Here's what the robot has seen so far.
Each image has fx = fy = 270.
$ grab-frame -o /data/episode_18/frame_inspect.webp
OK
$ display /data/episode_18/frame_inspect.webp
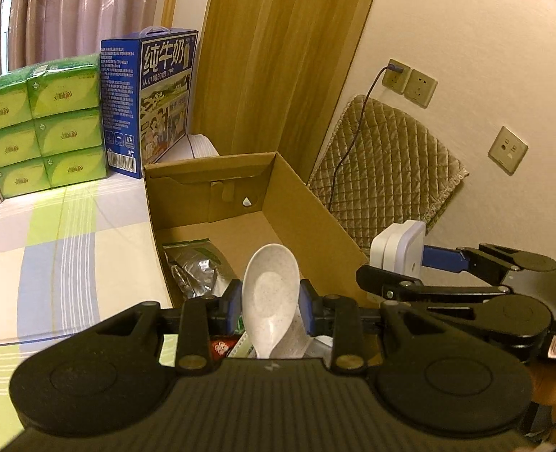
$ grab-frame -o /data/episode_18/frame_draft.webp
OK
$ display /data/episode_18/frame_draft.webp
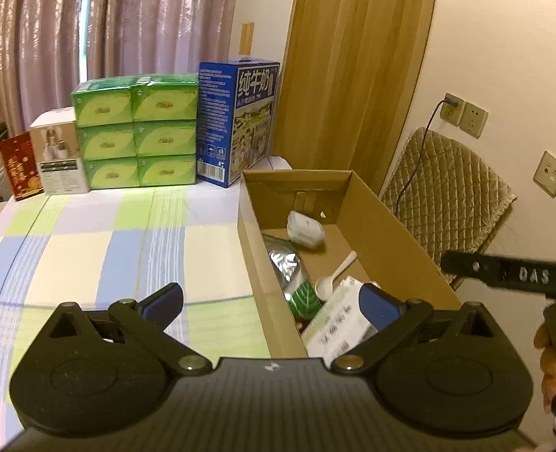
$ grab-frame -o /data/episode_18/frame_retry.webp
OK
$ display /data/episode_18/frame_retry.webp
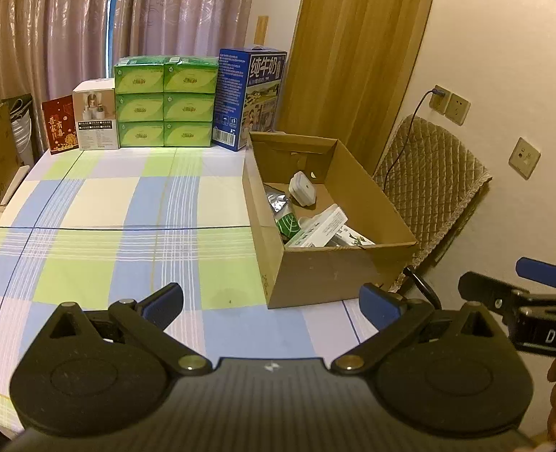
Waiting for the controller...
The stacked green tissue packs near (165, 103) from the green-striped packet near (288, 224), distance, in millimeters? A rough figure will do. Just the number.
447
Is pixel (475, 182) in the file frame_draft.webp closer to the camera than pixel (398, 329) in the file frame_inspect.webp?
no
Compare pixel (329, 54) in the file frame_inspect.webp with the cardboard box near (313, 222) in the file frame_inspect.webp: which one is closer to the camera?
cardboard box near (313, 222) in the file frame_inspect.webp
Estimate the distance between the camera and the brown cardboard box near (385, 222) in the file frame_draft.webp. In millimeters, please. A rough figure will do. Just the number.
404
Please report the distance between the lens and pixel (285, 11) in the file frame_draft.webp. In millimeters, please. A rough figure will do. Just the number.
550
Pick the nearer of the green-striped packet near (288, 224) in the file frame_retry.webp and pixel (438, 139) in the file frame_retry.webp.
green-striped packet near (288, 224) in the file frame_retry.webp
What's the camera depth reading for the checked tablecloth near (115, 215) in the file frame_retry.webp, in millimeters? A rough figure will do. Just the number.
461
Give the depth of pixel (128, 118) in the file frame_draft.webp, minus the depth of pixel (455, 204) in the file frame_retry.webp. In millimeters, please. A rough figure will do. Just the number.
-230
